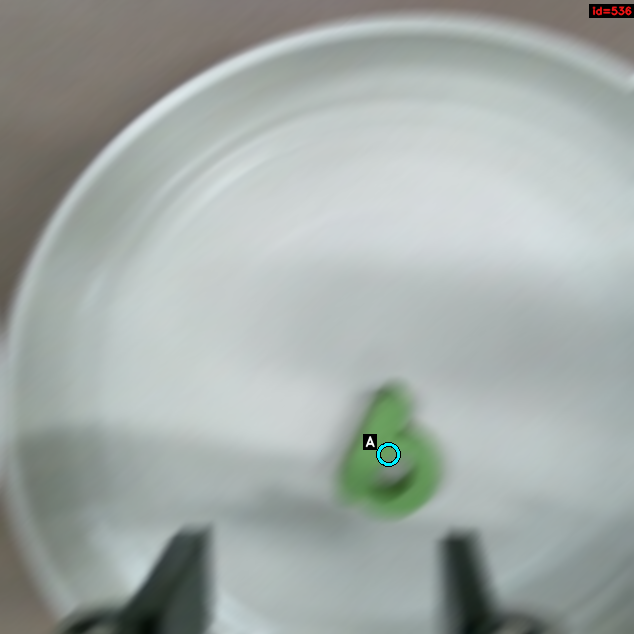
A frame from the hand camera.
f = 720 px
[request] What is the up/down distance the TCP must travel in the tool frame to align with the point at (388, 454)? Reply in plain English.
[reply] Estimate: 0.8in up.
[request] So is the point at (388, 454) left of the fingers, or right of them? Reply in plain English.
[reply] I'd say right.
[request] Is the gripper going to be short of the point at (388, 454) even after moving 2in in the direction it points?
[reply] no
